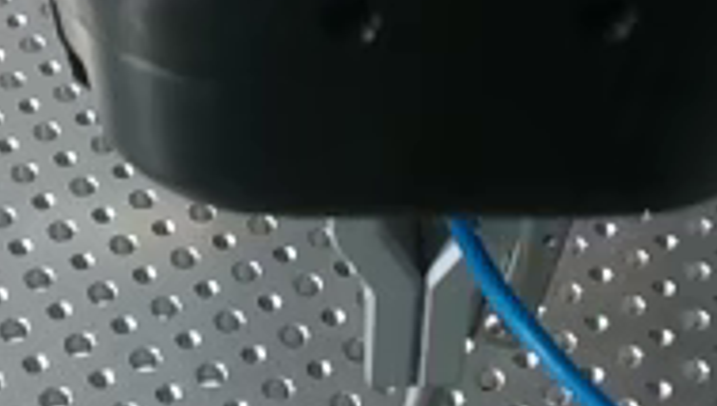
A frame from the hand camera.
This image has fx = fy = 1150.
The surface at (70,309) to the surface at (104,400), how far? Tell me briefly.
Around 3.5 centimeters.
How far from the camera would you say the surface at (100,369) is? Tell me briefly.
Somewhere near 33.0 centimeters.
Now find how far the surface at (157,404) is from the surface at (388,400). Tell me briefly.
Straight line: 6.7 centimeters.
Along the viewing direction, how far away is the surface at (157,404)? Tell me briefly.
Roughly 32.4 centimeters from the viewpoint.
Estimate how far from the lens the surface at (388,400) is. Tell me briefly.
Maybe 33.3 centimeters.
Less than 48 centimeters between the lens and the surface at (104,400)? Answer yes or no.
Yes.
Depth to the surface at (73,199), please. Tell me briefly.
Maybe 37.2 centimeters.
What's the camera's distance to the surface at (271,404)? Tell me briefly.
Close to 32.7 centimeters.
